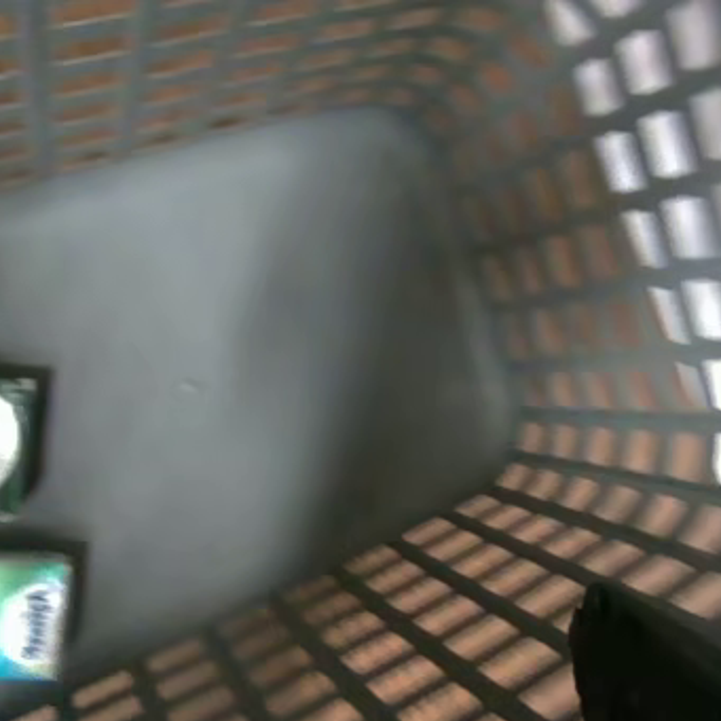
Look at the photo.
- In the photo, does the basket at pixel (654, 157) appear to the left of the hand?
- No
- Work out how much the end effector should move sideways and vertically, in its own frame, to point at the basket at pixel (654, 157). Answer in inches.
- The gripper should go 6.3 inches right and 1.2 inches up.
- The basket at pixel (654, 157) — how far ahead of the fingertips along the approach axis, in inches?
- Roughly 8.8 inches ahead of the tips.
